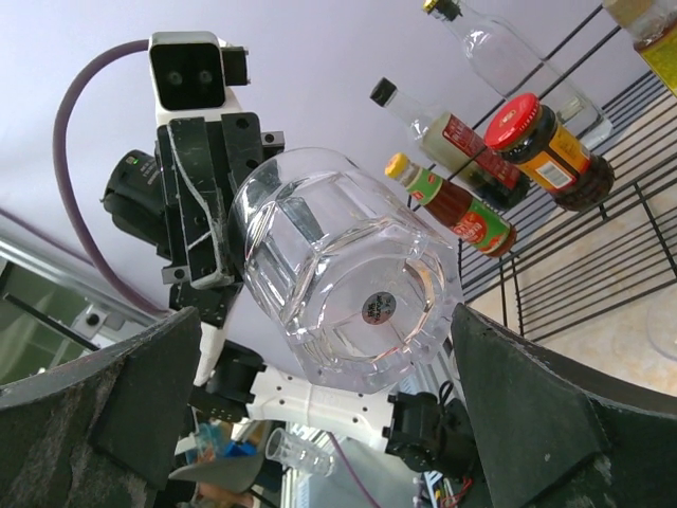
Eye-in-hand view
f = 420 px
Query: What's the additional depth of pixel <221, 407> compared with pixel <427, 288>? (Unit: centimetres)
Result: It's 40.3 centimeters deeper.
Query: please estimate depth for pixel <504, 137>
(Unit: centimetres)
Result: The depth is 41.9 centimeters.
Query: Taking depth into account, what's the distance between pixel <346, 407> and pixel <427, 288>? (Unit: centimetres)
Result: The distance is about 45.5 centimeters.
